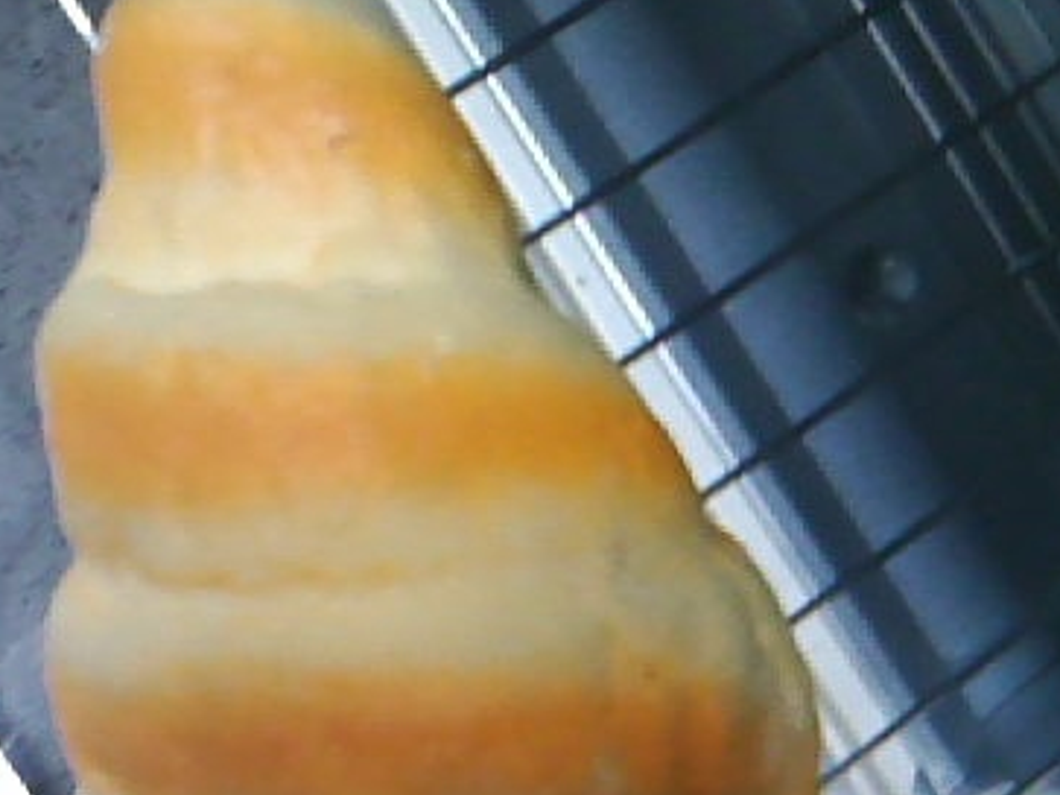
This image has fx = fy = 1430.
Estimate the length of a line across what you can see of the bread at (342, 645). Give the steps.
Real size ≈ 6.0 cm
Edges: (50, 677), (773, 600)
Apparent size = √((773 - 50)² + (677 - 600)²) = 727 px
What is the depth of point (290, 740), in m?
0.10
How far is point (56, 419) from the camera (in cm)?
11.4
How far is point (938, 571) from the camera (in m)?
0.27
